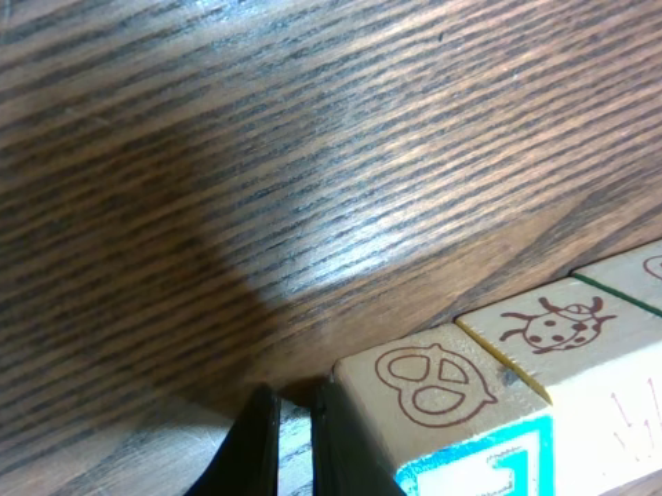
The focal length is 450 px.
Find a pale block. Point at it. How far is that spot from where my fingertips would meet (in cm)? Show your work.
Where the fingertips would meet: pixel (285, 407), depth ≈ 9.5 cm
Pale block: pixel (455, 415), depth ≈ 7.6 cm
Forward = object depth − fingertip depth = 7.6 − 9.5 = -1.9 cm
Right of the fingertips ≈ 2.9 cm
Down from the fingertips ≈ -0.5 cm
Total distance = √(forward² + right² + down²) = √((-1.9)² + 2.9² + (-0.5)²) = 3.5 cm
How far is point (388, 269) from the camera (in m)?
0.093
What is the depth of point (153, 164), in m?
0.075
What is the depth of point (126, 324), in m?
0.083
